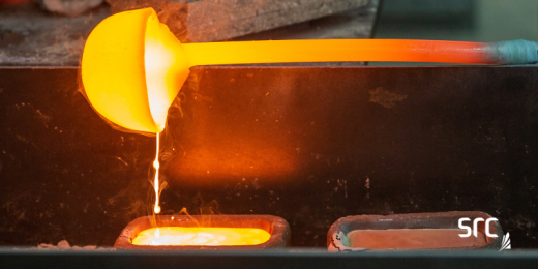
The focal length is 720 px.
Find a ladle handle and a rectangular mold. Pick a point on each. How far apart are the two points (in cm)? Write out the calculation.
Ladle handle: at (335, 52), depth ≈ 55.2 cm
Rectangular mold: at (412, 223), depth ≈ 63.3 cm
Gap in the image plane ≈ 15.9 cm
Depth gap = 63.3 − 55.2 = 8.1 cm
Straight-line distance = √(gap in the image plane² + depth gap²) = √(15.9² + 8.1²) = 17.8 cm
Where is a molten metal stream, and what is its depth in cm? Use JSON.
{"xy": [156, 178], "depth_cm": 64.6}
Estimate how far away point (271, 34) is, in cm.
68.9
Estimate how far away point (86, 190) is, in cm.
65.8
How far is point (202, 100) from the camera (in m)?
0.636
